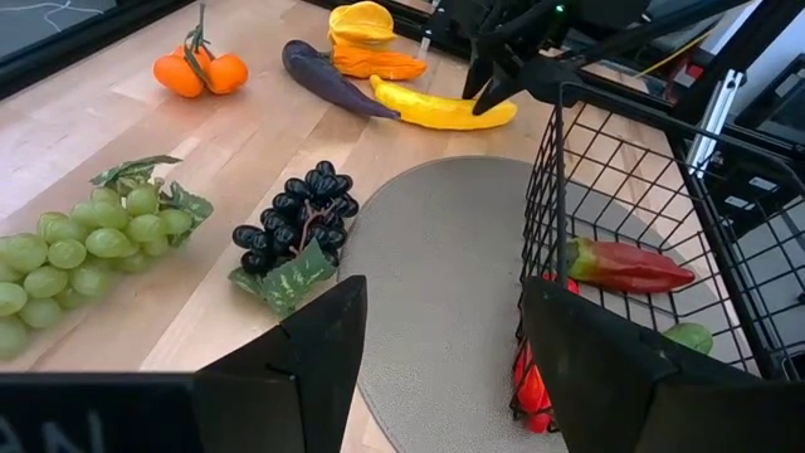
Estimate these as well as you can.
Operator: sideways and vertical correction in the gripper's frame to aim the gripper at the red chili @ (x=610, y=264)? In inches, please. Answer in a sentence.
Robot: The in-plane displacement from the gripper axis to the red chili @ (x=610, y=264) amounts to 6.5 in right and 3.6 in down.
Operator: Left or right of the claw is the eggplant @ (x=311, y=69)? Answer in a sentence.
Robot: Measured against the claw, the eggplant @ (x=311, y=69) lies left.
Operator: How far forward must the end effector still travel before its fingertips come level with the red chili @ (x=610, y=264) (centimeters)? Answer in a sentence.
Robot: In the pointing direction, the distance still to close between the jaws and the red chili @ (x=610, y=264) is 22.5 cm.
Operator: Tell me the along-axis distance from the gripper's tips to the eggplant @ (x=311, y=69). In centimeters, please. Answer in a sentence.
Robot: The forward offset of the eggplant @ (x=311, y=69) from the gripper's fingertips along the gripper's pointing direction is 39.1 cm.
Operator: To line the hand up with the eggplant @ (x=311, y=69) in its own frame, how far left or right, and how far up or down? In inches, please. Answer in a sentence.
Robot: The in-plane displacement from the gripper axis to the eggplant @ (x=311, y=69) amounts to 4.6 in left and 2.8 in up.
